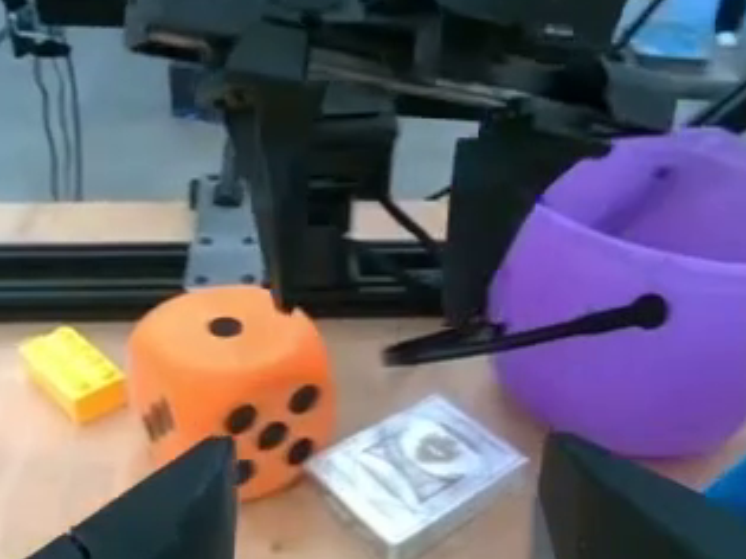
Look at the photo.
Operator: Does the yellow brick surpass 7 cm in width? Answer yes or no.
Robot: no
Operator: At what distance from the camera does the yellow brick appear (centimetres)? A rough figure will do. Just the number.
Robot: 43
